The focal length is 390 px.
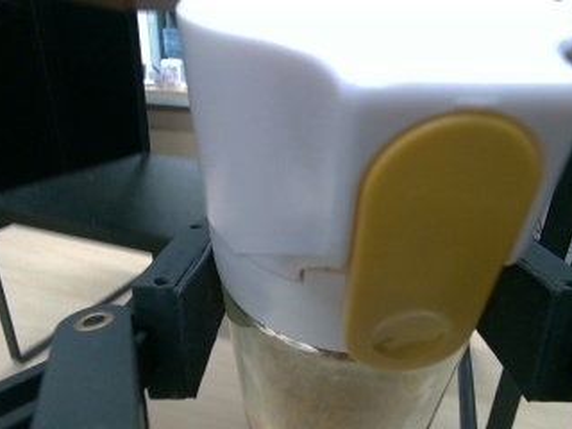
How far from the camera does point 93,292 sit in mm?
408

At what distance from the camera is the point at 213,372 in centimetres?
30.7

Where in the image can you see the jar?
(360, 222)

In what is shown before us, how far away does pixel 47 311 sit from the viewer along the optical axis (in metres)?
0.376

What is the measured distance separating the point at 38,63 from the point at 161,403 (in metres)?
1.305

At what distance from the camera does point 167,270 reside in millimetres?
77

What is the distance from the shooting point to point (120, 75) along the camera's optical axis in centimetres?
115.8

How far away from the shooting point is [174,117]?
1.716 metres

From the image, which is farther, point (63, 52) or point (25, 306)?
point (63, 52)

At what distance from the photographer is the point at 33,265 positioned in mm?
456

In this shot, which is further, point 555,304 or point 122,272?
point 122,272

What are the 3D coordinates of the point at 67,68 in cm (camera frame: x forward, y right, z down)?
(120.7, -65.8, -44.0)

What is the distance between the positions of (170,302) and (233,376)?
0.844 ft

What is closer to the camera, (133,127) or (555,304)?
(555,304)

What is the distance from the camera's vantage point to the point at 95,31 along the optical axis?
3.733 feet

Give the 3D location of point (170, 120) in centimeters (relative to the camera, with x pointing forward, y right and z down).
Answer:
(172.5, -49.9, -40.9)

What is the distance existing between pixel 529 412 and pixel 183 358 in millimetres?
303

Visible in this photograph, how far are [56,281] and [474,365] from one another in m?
0.420
